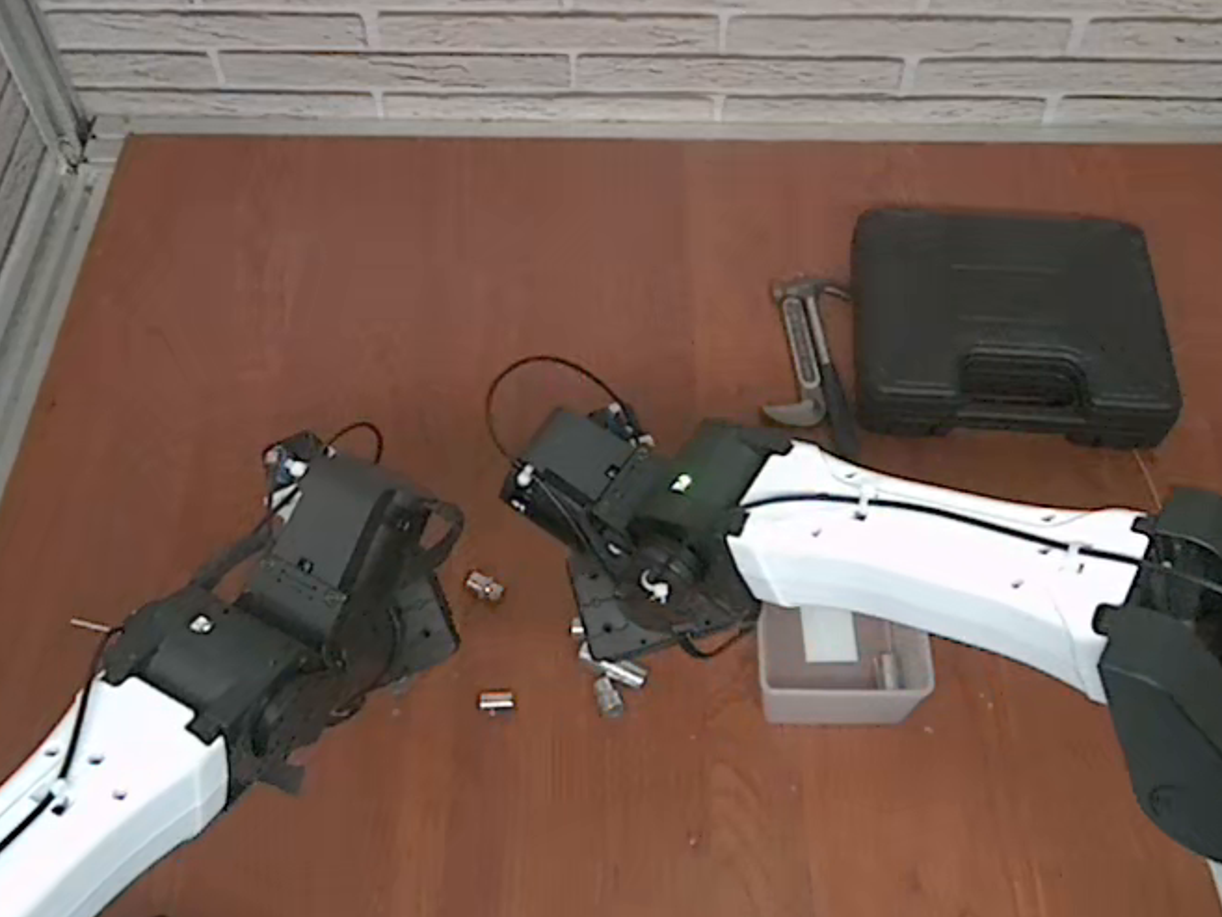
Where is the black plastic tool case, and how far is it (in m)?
(1070, 317), 1.038 m
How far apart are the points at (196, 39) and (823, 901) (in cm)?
86.0
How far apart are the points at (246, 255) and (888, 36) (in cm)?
58.9
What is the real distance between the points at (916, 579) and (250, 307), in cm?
71.1
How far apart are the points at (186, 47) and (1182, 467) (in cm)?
90.6
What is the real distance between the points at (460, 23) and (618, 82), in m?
0.156
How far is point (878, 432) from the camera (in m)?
1.018
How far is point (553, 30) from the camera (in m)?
1.172
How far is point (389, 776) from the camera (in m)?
0.863
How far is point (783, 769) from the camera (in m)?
0.874
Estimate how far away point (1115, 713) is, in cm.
49.3
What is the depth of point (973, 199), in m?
1.188
